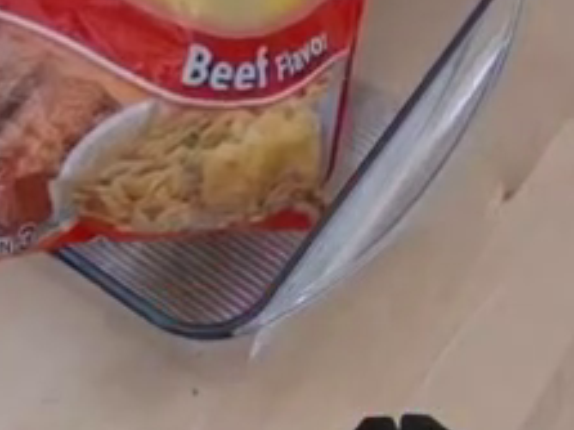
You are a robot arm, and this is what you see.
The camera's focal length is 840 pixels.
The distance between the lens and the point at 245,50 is 20.4 cm.
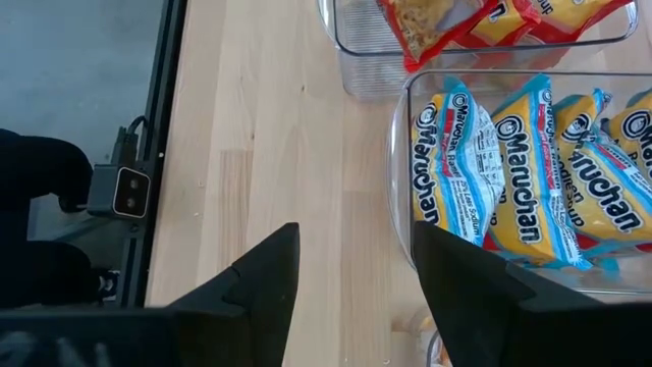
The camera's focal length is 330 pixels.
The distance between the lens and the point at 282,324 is 8.0 cm.
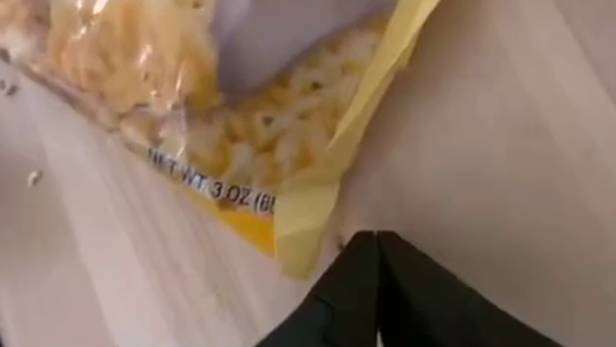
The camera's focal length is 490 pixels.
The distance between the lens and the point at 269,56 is 8.8 cm.
